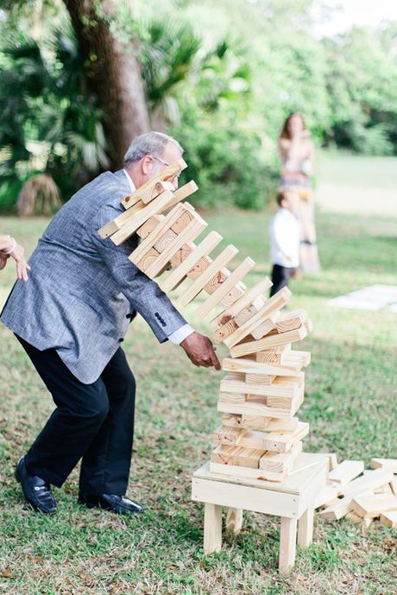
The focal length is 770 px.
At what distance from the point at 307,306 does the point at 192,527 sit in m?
5.20

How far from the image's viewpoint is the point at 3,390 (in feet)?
19.4

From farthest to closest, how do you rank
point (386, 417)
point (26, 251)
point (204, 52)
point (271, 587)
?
point (204, 52) > point (26, 251) > point (386, 417) > point (271, 587)

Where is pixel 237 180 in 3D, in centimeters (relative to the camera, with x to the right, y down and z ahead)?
(97, -289, 1904)

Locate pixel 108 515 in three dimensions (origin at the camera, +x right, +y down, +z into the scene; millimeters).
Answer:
(-460, 1114, 3974)

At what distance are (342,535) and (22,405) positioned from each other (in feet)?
8.87

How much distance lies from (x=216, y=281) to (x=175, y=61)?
12.7m

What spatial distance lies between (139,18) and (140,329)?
6.64 meters

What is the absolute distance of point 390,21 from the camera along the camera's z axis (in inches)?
1645

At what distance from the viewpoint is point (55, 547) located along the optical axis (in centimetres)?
361

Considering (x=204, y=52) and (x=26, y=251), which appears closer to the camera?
(x=26, y=251)

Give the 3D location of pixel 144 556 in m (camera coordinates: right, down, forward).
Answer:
(-0.25, 1.18, 3.57)

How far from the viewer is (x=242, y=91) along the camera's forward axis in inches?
696

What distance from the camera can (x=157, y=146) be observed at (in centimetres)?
350

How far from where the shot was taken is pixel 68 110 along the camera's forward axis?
15.1 meters

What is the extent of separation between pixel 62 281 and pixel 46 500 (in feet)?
3.81

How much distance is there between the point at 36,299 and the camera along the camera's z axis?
144 inches

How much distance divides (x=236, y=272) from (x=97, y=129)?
11.9 m

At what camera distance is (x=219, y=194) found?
18.5 m

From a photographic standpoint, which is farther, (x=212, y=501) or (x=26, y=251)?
(x=26, y=251)

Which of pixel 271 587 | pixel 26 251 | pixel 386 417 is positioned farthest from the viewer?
pixel 26 251

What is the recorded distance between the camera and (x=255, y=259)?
1200 cm

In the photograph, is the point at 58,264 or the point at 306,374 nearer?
the point at 58,264
